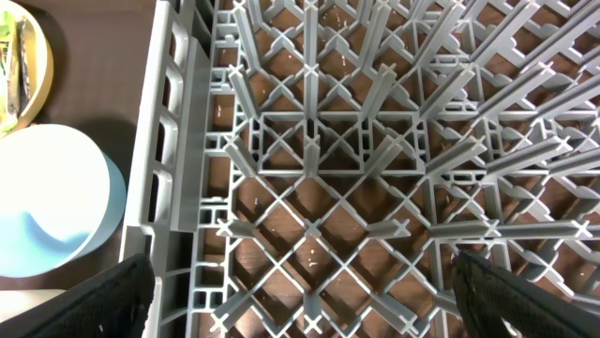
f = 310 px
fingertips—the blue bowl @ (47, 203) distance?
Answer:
29.4 centimeters
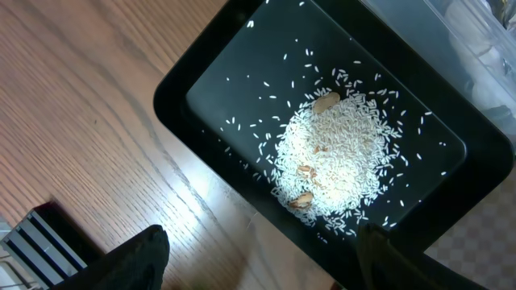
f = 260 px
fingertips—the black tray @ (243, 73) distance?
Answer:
19.6 centimeters
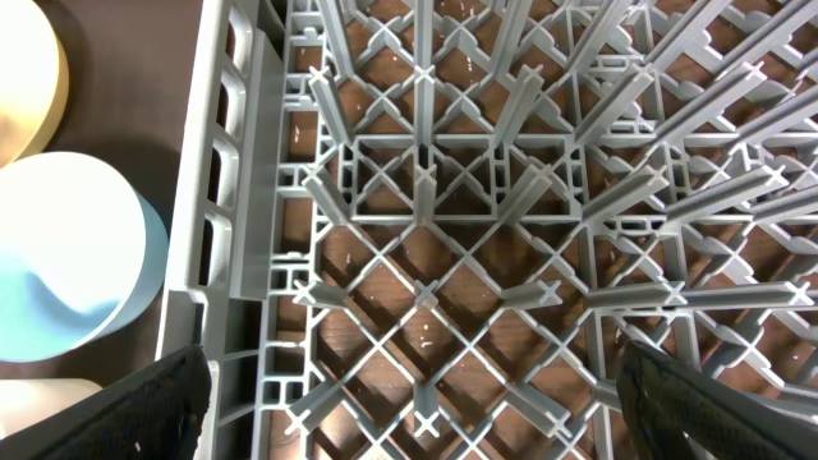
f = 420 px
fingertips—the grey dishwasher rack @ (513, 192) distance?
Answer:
15.0 centimeters
